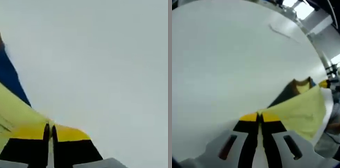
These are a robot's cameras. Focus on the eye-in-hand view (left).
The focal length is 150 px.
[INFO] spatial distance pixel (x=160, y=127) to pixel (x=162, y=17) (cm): 15.1
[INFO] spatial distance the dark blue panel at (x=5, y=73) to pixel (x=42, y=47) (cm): 5.1
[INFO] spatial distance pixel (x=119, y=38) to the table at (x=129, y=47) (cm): 1.6
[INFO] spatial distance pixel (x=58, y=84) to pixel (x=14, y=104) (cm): 4.8
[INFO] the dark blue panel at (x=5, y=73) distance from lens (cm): 14.0
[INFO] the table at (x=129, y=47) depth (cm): 16.1
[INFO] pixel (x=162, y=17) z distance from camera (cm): 18.0
